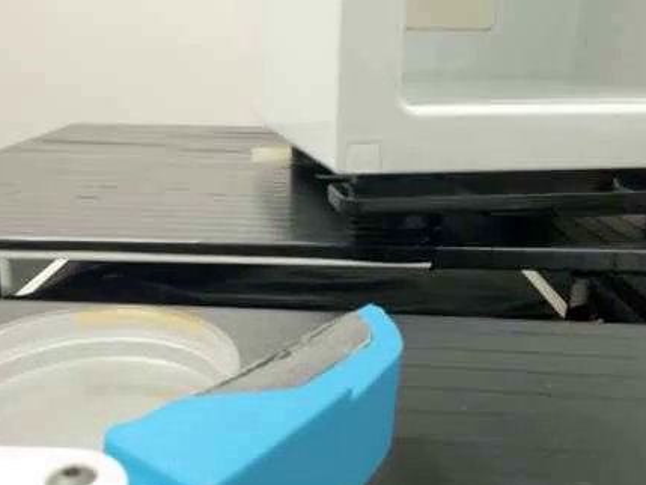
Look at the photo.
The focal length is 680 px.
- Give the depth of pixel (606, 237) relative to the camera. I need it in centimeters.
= 41.2
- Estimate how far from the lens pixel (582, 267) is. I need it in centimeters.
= 39.3
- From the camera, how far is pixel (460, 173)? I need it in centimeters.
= 39.4
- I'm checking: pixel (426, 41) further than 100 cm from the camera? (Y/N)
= N.
